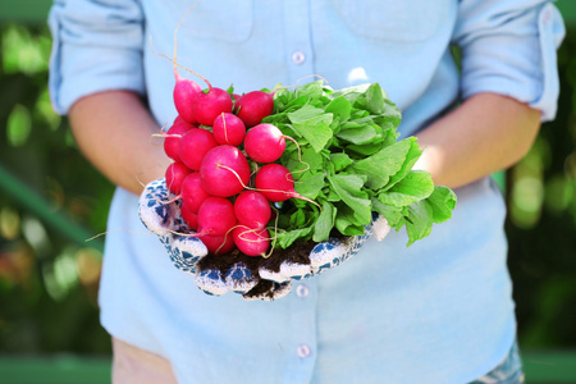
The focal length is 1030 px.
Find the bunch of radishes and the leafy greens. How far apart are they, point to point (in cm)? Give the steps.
Bunch of radishes: pixel (225, 167), depth ≈ 82.4 cm
Leafy greens: pixel (352, 165), depth ≈ 85.1 cm
Offset across the image ≈ 10.3 cm
Depth offset = 85.1 − 82.4 = 2.7 cm
Total distance = √(offset across the image² + depth offset²) = √(10.3² + 2.7²) = 10.6 cm
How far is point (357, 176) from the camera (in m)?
0.827
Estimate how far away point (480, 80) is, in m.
1.008
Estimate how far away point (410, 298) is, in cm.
94.7
